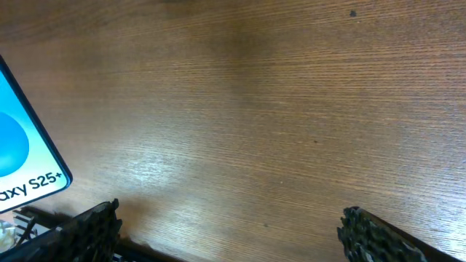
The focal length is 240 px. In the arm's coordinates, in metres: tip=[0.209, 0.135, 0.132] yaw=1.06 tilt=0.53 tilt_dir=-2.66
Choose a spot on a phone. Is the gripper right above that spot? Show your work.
Phone: pixel (36, 177)
Going straight down, the gripper lands at: (298, 148)
Gap right in the image ≈ -0.177 m
Gap up in the image ≈ -0.016 m
Image right, in the arm's axes = (cos(yaw), sin(yaw)) = (cos(1.06), sin(1.06)) = (0.489, 0.872)
Image up, in the arm's axes = (-sin(yaw), cos(yaw)) = (-0.872, 0.489)
Move = gap right × image right + gap up × image up = -0.177 × (0.489, 0.872) + (-0.016) × (-0.872, 0.489) = (-0.073, -0.162) m
Target = tip + move = (0.209, 0.135) + (-0.073, -0.162) = (0.136, -0.027) m
Length of the move = √((-0.073)² + (-0.162)²) = 0.178 m
Lined up (within 0.02 m)? 0.178 ≥ 0.02, so no
